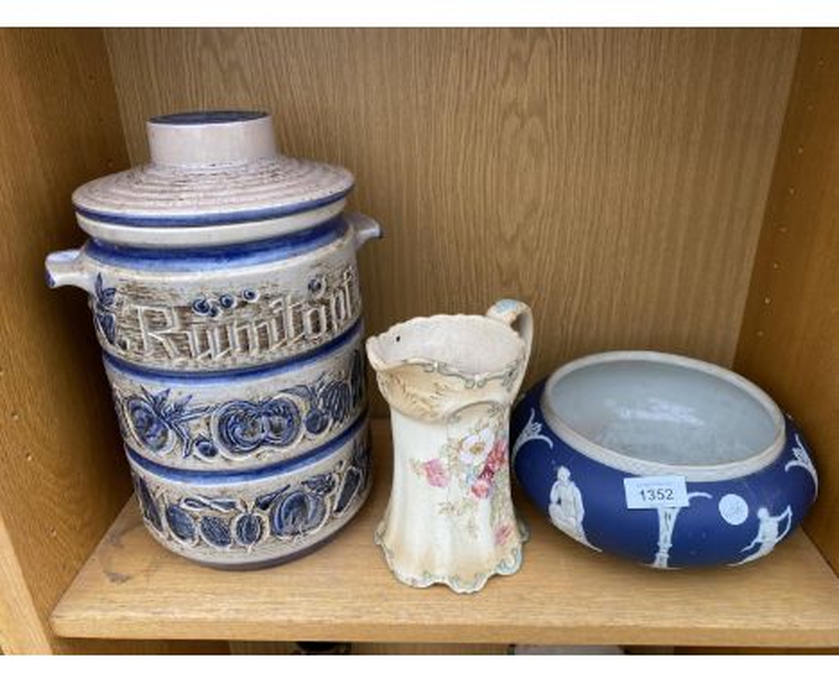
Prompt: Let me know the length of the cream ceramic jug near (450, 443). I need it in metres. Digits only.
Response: 0.190

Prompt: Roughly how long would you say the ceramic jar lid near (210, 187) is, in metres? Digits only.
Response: 0.181

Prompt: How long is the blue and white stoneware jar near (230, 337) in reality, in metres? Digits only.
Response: 0.309

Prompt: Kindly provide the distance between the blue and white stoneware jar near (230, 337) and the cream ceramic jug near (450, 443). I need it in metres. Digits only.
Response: 0.166

